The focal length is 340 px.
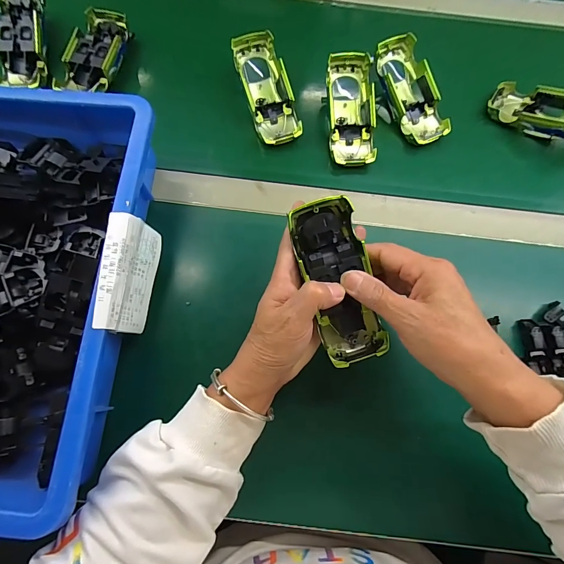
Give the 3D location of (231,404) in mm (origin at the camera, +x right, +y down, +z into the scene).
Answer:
(-39, 95, 263)

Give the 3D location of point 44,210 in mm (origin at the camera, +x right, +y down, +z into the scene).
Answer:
(-234, -70, 332)

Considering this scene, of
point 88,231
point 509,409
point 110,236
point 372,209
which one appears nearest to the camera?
point 509,409

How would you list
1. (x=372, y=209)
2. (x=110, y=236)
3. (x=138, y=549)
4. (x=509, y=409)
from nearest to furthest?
(x=509, y=409) < (x=138, y=549) < (x=110, y=236) < (x=372, y=209)

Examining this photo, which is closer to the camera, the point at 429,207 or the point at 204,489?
the point at 204,489

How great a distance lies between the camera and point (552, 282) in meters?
0.372

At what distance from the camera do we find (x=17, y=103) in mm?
333

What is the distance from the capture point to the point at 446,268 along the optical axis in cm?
23.7

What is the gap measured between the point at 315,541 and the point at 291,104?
480 mm

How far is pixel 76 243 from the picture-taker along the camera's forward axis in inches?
13.46

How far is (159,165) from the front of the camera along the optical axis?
39.0cm

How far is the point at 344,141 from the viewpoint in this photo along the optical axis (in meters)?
0.417

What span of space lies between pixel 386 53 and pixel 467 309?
1.206 ft

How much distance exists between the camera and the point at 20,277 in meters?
0.296

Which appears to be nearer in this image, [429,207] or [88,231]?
[88,231]

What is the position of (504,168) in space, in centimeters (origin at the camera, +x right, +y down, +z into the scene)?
(28.0, -14.3, 42.4)

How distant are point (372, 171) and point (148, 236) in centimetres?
27.6

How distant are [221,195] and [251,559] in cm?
36.7

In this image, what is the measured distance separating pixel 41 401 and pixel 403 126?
48.9 cm

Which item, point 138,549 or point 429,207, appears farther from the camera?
point 429,207

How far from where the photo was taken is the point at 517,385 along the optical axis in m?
0.208

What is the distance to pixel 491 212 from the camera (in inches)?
15.27

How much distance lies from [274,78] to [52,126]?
10.31 inches
